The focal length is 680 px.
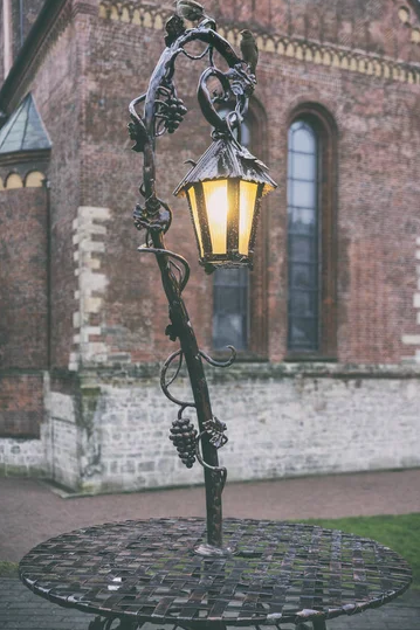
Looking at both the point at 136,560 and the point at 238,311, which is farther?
the point at 238,311

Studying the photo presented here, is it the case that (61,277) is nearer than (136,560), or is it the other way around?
(136,560)

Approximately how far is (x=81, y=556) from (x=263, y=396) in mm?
8697

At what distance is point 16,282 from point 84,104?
11.6 feet

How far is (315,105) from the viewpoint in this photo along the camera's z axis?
1288 centimetres

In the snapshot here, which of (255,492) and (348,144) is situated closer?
(255,492)

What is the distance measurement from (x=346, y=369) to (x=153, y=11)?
7.24 metres

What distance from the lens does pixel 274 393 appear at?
475 inches

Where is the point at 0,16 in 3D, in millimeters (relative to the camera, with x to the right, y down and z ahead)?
(-5068, -7219, 16196)

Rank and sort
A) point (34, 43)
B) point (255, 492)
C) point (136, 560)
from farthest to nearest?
point (34, 43), point (255, 492), point (136, 560)

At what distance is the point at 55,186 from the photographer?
39.2 ft

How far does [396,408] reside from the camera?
1338 cm

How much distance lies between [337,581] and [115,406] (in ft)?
26.1

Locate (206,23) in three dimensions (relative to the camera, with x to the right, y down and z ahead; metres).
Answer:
(-0.02, -1.58, 3.64)

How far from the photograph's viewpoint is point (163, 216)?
11.1 feet

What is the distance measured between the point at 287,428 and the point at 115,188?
17.0 feet

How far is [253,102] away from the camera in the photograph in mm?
12278

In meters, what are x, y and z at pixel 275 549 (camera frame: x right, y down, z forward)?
(0.34, 1.21, 3.50)

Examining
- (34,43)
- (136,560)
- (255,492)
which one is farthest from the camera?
(34,43)

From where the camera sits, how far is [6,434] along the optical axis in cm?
1216

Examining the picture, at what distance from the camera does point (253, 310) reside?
12.4m

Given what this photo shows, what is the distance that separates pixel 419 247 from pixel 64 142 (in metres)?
7.34

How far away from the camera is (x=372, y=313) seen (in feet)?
43.4
